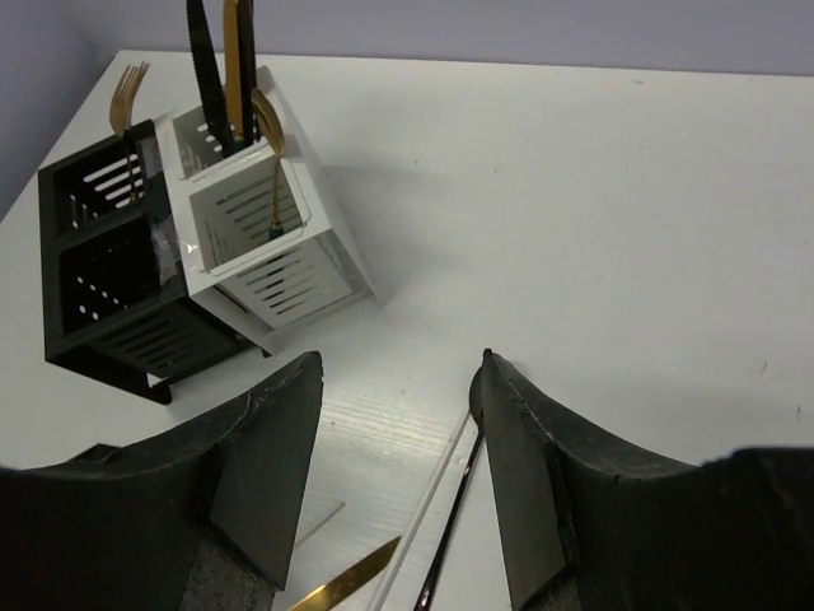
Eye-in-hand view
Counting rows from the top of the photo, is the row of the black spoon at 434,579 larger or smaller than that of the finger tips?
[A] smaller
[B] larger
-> B
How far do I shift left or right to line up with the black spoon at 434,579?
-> right by 1.7 cm
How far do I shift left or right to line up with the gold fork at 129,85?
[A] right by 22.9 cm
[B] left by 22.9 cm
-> B
